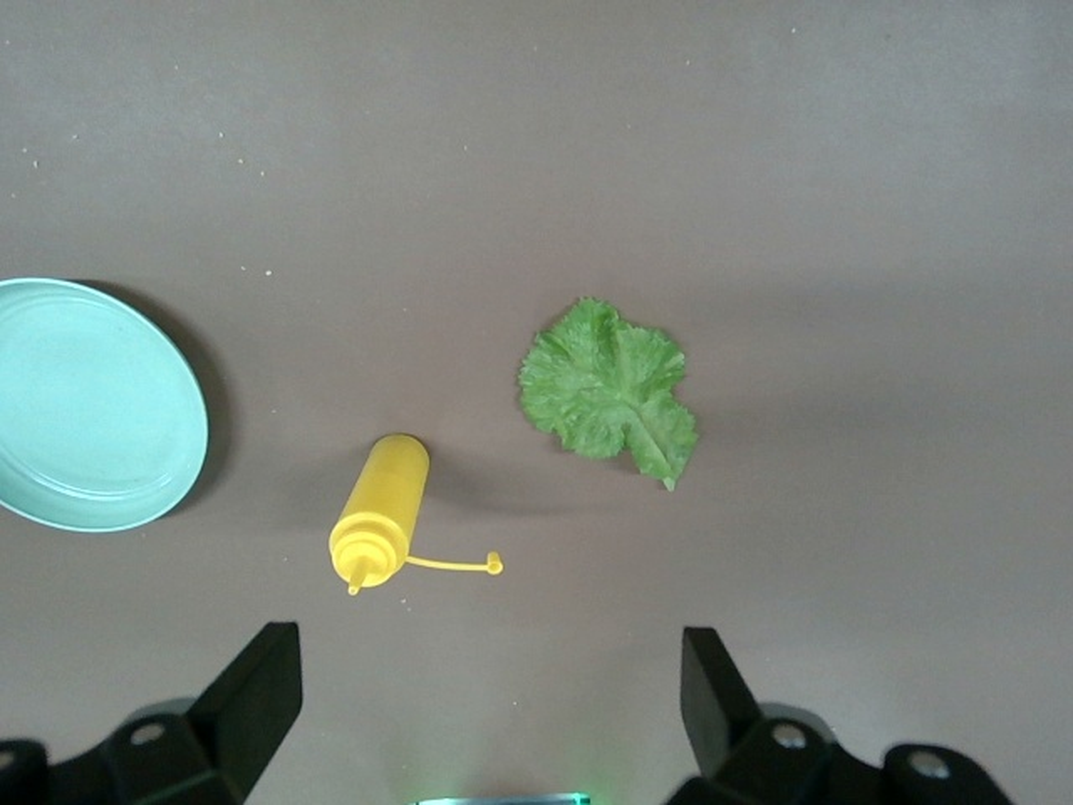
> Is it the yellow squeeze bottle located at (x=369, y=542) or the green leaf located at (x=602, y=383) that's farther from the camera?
The green leaf is further away.
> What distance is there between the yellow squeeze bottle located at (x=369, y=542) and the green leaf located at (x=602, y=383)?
Around 0.210 metres.
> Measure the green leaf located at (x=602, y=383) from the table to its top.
It's 0.026 metres tall.
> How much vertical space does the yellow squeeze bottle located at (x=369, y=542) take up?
I'd say 0.153 metres.
